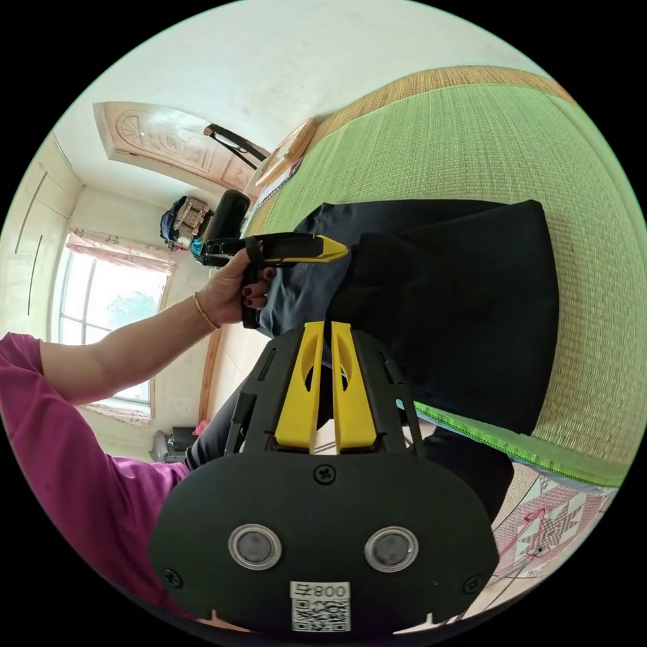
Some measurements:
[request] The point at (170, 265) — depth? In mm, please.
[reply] 3226 mm.
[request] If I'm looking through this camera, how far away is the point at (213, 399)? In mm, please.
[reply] 3923 mm.
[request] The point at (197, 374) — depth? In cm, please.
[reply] 405 cm.
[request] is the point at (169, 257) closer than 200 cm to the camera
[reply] No.
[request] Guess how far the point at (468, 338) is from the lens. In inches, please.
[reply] 8 in.
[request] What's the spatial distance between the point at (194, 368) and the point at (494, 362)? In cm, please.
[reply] 527 cm.
